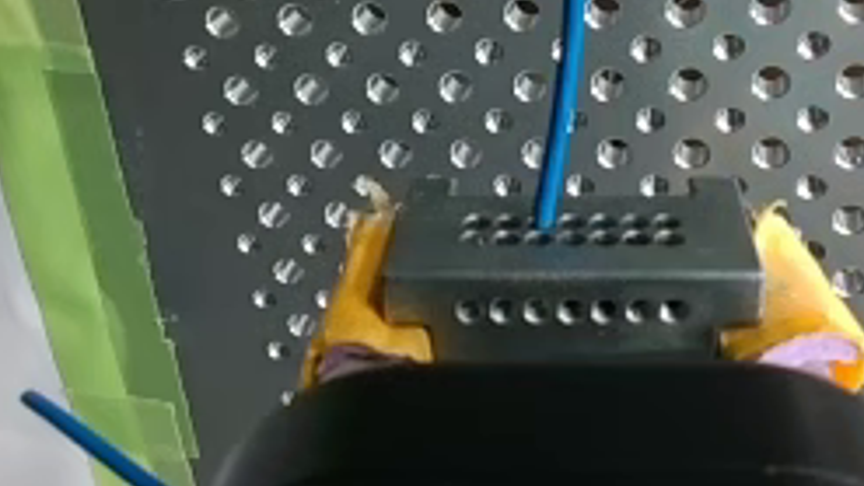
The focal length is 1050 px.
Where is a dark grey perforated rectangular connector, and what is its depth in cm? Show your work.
Position in the image: (617, 284)
Endpoints: (386, 269), (760, 269)
Size in the image = 760 − 386 = 374 px
Physical size ≈ 4.1 cm
Distance = focal length × physical size / size in the image = 1050 × 4.1 / 374 = 11.5 cm
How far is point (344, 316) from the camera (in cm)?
11.7
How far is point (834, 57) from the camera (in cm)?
25.3
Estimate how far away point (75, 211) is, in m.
0.313
